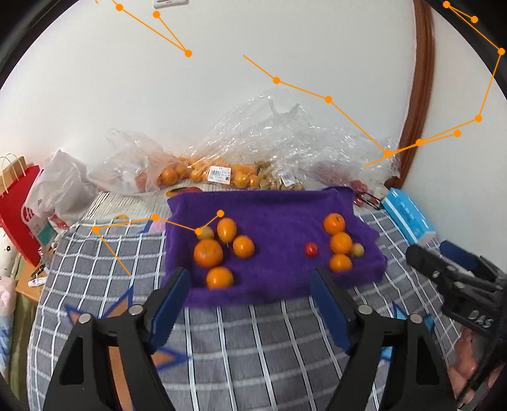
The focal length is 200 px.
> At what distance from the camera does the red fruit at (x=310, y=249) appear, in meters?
0.296 metres.
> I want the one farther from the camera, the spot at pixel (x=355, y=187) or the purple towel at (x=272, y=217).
The spot at pixel (x=355, y=187).
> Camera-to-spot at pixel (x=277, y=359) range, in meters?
0.181 metres.
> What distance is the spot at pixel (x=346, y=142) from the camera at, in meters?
0.316 metres.
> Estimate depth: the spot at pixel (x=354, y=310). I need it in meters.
0.070 metres.
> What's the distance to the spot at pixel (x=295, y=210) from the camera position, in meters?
0.393 metres.
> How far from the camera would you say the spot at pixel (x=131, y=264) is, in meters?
0.258 metres.
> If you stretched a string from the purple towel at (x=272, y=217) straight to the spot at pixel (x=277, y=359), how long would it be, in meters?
0.252 metres.
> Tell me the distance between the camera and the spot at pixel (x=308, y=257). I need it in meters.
0.301 metres.
